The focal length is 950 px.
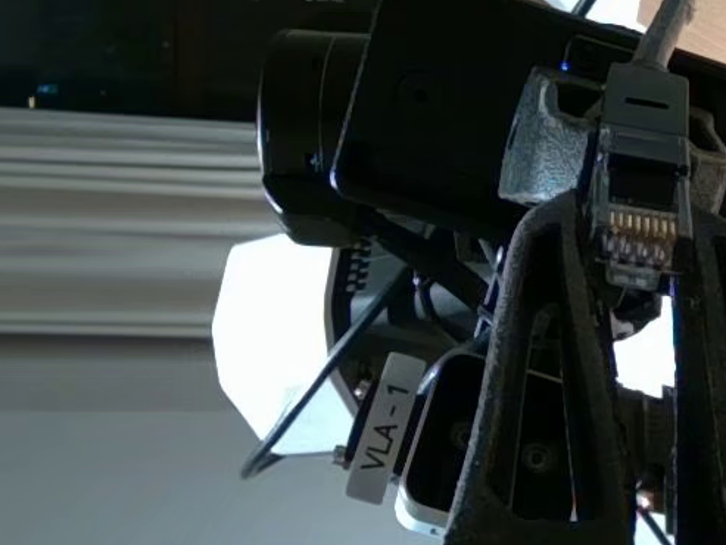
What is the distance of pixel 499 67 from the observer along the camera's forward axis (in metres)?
0.19

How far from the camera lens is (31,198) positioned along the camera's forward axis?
2823 millimetres

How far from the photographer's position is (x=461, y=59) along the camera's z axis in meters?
0.19

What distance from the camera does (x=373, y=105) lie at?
0.19 m

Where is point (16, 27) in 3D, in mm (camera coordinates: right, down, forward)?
(-900, -653, 2745)

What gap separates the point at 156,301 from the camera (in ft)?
9.77

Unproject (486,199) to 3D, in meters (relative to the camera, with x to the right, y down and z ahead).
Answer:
(0.025, -0.015, 0.195)

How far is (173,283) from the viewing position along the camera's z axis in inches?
116.68

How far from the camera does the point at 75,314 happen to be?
2954mm

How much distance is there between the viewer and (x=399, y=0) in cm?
18.9

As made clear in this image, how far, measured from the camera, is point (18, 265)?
288.8 cm
